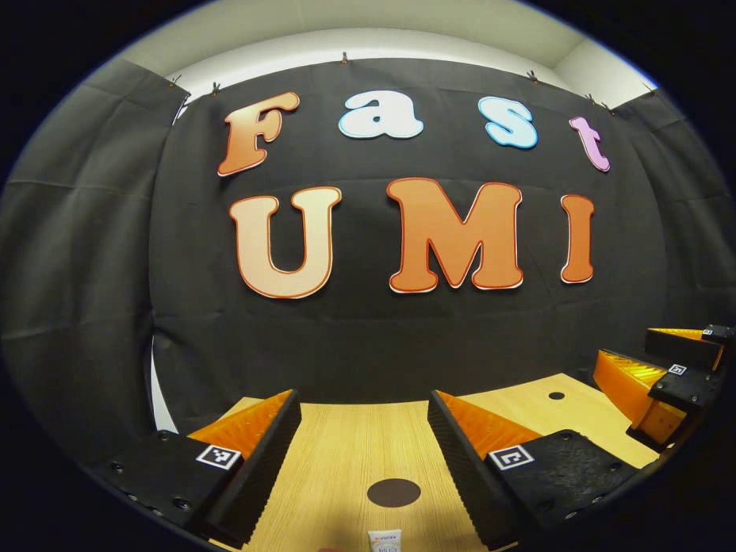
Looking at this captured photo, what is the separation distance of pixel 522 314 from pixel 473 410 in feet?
2.15

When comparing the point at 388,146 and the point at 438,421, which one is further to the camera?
the point at 388,146

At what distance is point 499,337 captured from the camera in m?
0.64

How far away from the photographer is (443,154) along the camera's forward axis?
603mm

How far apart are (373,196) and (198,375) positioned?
2.581 ft

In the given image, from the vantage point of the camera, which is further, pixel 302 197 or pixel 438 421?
pixel 302 197

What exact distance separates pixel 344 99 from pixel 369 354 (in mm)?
880

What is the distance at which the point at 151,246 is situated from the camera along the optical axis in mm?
580

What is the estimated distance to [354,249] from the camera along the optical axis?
63.2 centimetres

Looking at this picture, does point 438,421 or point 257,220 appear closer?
point 438,421

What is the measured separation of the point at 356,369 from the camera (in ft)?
2.18

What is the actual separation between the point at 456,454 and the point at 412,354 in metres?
0.60

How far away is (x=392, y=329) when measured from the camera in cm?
65.5

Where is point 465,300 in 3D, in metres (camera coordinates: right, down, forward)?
(0.258, 0.071, 0.635)

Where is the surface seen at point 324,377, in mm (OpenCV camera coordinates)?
(-124, 328, 666)

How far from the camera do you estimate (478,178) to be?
0.60 metres

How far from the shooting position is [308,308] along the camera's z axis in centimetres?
65.2

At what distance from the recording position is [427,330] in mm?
652

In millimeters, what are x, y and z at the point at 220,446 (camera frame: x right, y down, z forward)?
(-61, 80, 68)

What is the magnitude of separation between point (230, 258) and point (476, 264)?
26.71 inches

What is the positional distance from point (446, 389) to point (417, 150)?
78.2cm
